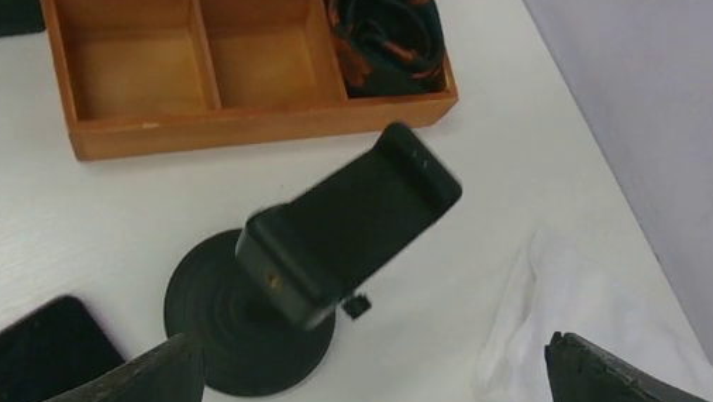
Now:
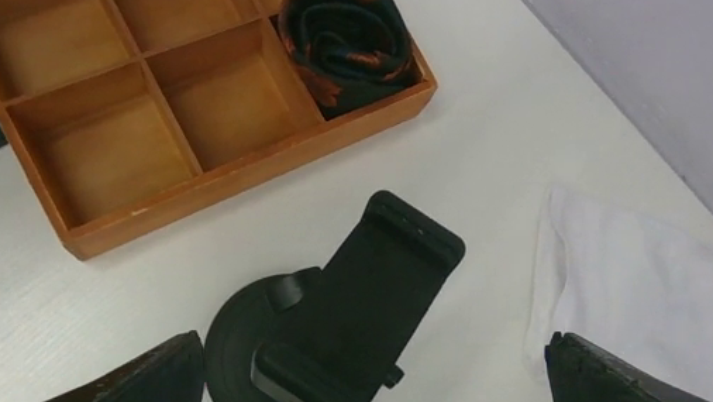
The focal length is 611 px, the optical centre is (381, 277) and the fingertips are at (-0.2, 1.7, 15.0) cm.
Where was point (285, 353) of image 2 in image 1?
[277, 225]
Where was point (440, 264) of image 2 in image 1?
[434, 201]
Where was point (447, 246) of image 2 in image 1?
[446, 182]
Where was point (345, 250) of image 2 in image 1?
[351, 165]
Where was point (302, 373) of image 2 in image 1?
[289, 245]
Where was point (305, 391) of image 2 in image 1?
[284, 260]
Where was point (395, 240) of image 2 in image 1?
[397, 170]
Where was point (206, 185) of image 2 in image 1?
[221, 121]
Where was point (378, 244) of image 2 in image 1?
[381, 170]
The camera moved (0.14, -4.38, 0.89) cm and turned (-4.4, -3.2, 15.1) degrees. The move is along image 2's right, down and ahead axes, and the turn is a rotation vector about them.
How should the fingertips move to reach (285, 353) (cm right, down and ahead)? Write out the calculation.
In image 1: (277, 225)
Lens distortion: small
Without the rotation = (277, 225) rotated by (4.4, 3.2, -15.1) degrees = (295, 203)
Shift in y = 203 − 353 = -150 px
Pixels from centre = 203 − 277 = -74 px
Depth = (focal length × move down − pixels from centre × move ahead) / shift = (611 × (-4.38) − (-74) × 0.89) / (-150) = (-2676.18 − (-65.86)) / (-150) = -2610.32 / (-150) = 17.4 cm
Right of the camera = (x − centre x) × depth / focal length = (285 − 381) × 17.4 / 611 = -2.7 cm
Down from the camera = (y − centre y) × depth / focal length = (353 − 277) × 17.4 / 611 = 2.2 cm
Offset = (right, down, depth) − fingertips = (-2.7, 2.2, 17.4) − (-0.2, 1.7, 15.0) = (-2.5, 0.5, 2.4) cm
Between the fingers? no
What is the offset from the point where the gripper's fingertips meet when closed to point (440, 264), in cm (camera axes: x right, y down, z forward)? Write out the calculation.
In image 1: (434, 201)
Lens distortion: small
Without the rotation = (434, 201) rotated by (4.4, 3.2, -15.1) degrees = (441, 137)
Shift in y = 137 − 264 = -127 px
Pixels from centre = 137 − 277 = -140 px
Depth = (focal length × move down − pixels from centre × move ahead) / shift = (611 × (-4.38) − (-140) × 0.89) / (-127) = (-2676.18 − (-124.6)) / (-127) = -2551.58 / (-127) = 20.1 cm
Right of the camera = (x − centre x) × depth / focal length = (440 − 381) × 20.1 / 611 = 1.9 cm
Down from the camera = (y − centre y) × depth / focal length = (264 − 277) × 20.1 / 611 = -0.4 cm
Offset = (right, down, depth) − fingertips = (1.9, -0.4, 20.1) − (-0.2, 1.7, 15.0) = (2.1, -2.1, 5.1) cm
Between the fingers? no
